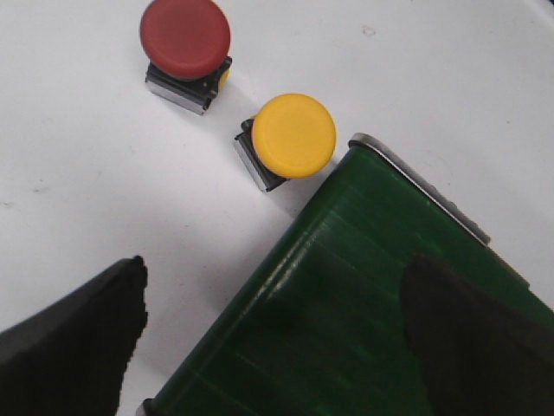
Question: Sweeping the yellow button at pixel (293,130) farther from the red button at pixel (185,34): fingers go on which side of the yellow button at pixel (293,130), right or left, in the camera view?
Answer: left

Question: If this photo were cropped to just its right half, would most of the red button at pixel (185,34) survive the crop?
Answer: no

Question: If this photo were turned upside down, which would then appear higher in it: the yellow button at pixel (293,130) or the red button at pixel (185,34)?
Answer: the yellow button

